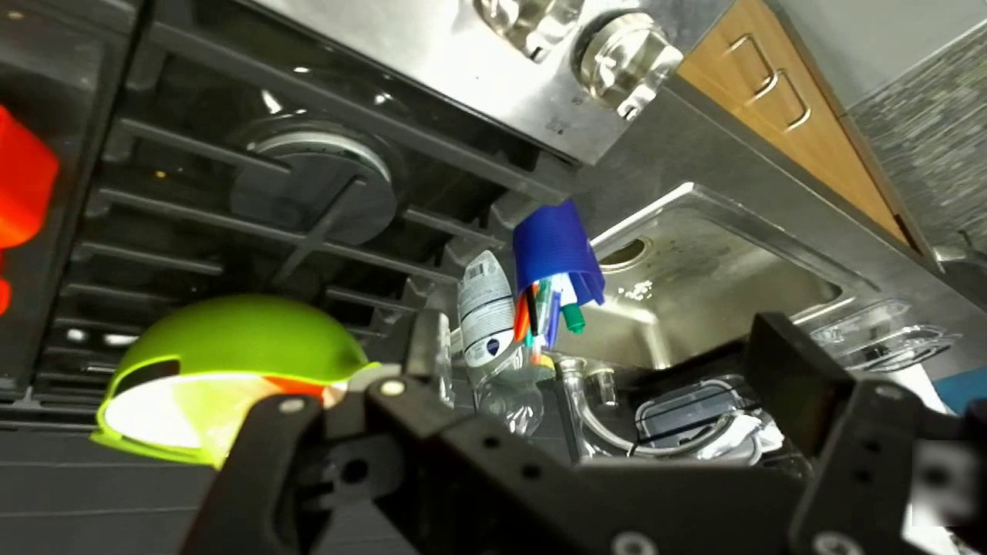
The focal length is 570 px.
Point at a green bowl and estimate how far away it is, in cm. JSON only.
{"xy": [254, 332], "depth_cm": 36.3}
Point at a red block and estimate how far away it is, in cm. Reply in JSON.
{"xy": [23, 177], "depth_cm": 23.7}
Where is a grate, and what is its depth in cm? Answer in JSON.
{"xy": [193, 216], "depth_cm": 33.3}
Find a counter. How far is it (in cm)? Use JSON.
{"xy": [663, 146], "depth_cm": 49.8}
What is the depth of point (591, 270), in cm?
48.3
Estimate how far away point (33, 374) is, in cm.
49.4
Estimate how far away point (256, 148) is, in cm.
32.3
